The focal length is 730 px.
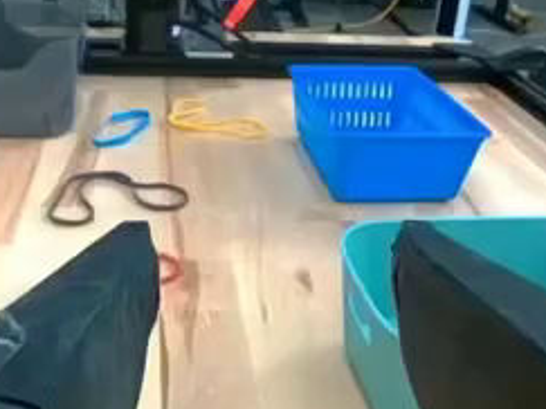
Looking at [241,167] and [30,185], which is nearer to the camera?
[30,185]

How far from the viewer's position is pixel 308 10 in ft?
15.264

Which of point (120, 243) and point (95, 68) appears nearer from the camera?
point (120, 243)

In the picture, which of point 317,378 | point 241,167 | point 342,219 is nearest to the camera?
point 317,378

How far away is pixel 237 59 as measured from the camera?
0.744 m

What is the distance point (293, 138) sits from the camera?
61.8 centimetres

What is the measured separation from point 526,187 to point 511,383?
514mm

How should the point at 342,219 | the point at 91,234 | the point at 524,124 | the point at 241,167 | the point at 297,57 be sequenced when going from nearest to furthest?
the point at 91,234, the point at 342,219, the point at 241,167, the point at 524,124, the point at 297,57

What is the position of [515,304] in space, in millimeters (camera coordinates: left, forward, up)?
(-26, 81, -10)

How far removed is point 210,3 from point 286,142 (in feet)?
0.800

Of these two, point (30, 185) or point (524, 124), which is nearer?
point (30, 185)

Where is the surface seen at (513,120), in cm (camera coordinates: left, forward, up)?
(-22.3, 69.4, 8.0)

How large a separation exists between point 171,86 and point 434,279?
0.638 m

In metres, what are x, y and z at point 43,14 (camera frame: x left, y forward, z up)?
(0.215, 0.656, 0.177)

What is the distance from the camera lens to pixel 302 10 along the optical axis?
4656mm

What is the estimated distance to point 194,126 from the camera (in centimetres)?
61.8

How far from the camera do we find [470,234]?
0.381m

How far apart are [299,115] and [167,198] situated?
148 mm

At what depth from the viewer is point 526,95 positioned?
732 mm

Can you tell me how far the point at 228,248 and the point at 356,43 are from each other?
0.454 meters

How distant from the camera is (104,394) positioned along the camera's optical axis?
77 millimetres

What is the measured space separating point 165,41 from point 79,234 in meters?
0.341

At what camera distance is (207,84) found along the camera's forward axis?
72.1cm
